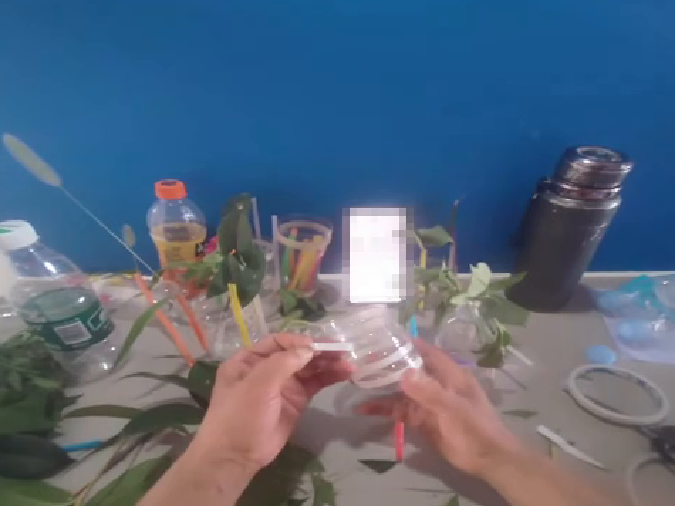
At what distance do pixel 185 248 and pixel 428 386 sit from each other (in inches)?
14.62

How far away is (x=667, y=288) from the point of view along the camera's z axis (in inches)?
22.61

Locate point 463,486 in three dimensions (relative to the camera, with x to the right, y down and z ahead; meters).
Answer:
(0.106, 0.259, 0.362)

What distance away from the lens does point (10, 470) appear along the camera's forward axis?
1.225 feet

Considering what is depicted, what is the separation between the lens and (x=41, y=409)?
16.47 inches

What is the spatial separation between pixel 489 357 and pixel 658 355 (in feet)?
0.830

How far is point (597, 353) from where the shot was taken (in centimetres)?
49.1

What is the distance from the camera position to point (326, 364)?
13.71 inches

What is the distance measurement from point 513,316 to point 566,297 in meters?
0.078

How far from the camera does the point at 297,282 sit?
0.582m

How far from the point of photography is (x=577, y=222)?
47.8cm

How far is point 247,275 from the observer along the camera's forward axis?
43.9cm

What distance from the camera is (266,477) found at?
374 millimetres

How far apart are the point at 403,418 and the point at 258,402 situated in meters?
0.157

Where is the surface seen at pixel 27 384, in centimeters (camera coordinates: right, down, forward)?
(-30.0, 17.0, 44.8)

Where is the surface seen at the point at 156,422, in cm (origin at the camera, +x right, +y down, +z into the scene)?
(-16.7, 21.0, 41.9)
